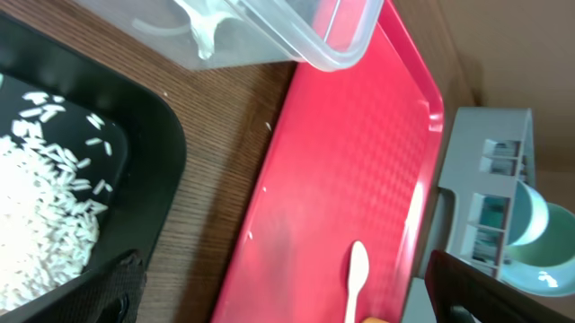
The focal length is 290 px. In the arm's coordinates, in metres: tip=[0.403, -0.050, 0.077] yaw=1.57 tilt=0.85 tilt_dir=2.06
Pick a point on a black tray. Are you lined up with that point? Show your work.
Black tray: pixel (39, 61)
Where the gripper would land if lowered straight down: (168, 210)
Error right in the picture ≈ -0.053 m
Error up in the picture ≈ 0.067 m
Picture right, in the arm's axes = (cos(yaw), sin(yaw)) = (cos(1.57), sin(1.57)) = (0.001, 1.000)
Picture up, in the arm's axes = (-sin(yaw), cos(yaw)) = (-1.000, 0.001)
Move = error right · picture right + error up · picture up = -0.053 · (0.001, 1.000) + 0.067 · (-1.000, 0.001) = (-0.067, -0.053) m
New position = tip + move = (0.403, -0.050) + (-0.067, -0.053) = (0.336, -0.103) m
Distance to move = √((-0.067)² + (-0.053)²) = 0.085 m
Lined up (within 0.02 m)? 0.085 ≥ 0.02, so no
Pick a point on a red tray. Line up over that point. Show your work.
Red tray: pixel (340, 194)
Where the gripper would land if lowered straight down: (168, 210)
Error right in the picture ≈ 0.160 m
Error up in the picture ≈ -0.013 m (measured parallel to the ground, though from here the point appears above the landing spot)
Picture right, in the arm's axes = (cos(yaw), sin(yaw)) = (cos(1.57), sin(1.57)) = (0.001, 1.000)
Picture up, in the arm's axes = (-sin(yaw), cos(yaw)) = (-1.000, 0.001)
Move = error right · picture right + error up · picture up = 0.160 · (0.001, 1.000) + (-0.013) · (-1.000, 0.001) = (0.013, 0.160) m
New position = tip + move = (0.403, -0.050) + (0.013, 0.160) = (0.416, 0.110) m
Distance to move = √(0.013² + 0.160²) = 0.161 m
Lined up already (within 0.02 m)? 0.161 ≥ 0.02, so no
